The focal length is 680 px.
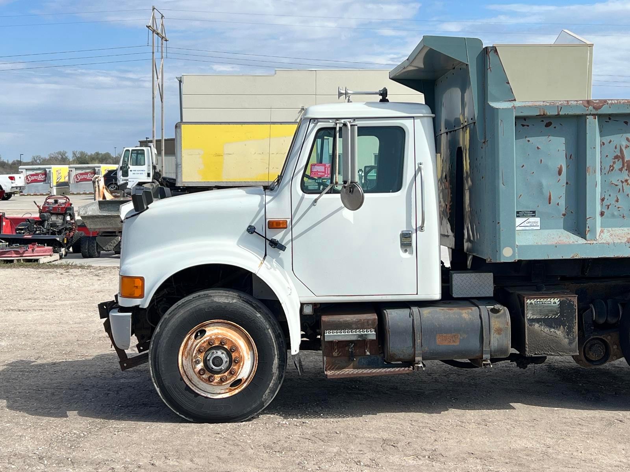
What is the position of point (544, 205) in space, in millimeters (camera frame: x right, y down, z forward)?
(1813, -238, 5379)

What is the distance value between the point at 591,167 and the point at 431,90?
187 cm

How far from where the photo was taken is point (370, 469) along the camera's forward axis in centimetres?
445

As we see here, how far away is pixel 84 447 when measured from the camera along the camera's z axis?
488 centimetres

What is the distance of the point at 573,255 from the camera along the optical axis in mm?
5348

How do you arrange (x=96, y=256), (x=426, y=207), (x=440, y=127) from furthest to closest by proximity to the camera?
(x=96, y=256)
(x=440, y=127)
(x=426, y=207)

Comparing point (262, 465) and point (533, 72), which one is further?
point (533, 72)

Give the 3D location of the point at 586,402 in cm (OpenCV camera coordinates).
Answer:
(237, 146, 595)

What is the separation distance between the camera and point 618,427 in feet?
17.3

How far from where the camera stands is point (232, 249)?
5.30m

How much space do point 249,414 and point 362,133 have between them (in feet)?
7.83

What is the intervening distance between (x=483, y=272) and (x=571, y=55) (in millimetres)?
1900

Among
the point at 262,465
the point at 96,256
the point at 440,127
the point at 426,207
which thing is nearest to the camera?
the point at 262,465

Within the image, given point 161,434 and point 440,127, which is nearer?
point 161,434

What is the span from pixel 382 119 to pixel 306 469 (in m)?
2.68

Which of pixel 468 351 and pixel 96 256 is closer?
pixel 468 351

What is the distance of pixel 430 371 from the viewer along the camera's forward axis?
702cm

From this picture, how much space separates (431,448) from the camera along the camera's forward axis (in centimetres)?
483

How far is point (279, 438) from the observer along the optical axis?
199 inches

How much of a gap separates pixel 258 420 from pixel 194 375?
0.64 meters

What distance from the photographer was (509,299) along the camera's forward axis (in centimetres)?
573

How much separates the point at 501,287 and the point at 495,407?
3.37 ft

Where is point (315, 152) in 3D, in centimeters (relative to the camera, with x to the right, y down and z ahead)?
(0, -66, 533)
